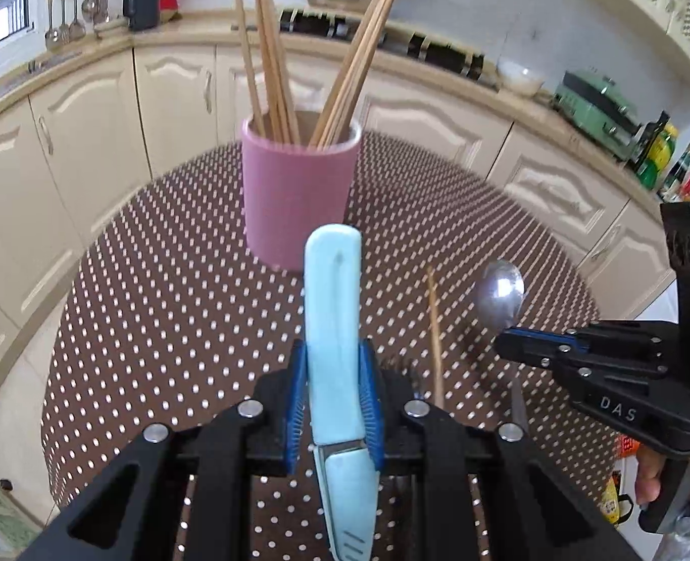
1. I'm trying to figure out if the spot at (502, 195) or the light blue sheathed knife at (333, 317) is closer to the camera. Which?
The light blue sheathed knife at (333, 317), I think.
2. Given the spot at (111, 117) and the pink holder at (300, 196), return the one closer to the camera.
It looks like the pink holder at (300, 196) is nearer.
3. How distant is the spot at (289, 538) from the spot at (400, 109)?
Looks like 78.6 centimeters.
4. Quick one: depth of the dotted counter at (166, 297)?
I'd estimate 21.2 centimeters.
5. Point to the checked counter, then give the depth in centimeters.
I don't see the checked counter anywhere in the frame.
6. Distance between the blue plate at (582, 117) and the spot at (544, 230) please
I can't see the blue plate here.
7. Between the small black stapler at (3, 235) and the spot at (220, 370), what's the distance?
I can't tell, because I don't see any small black stapler.
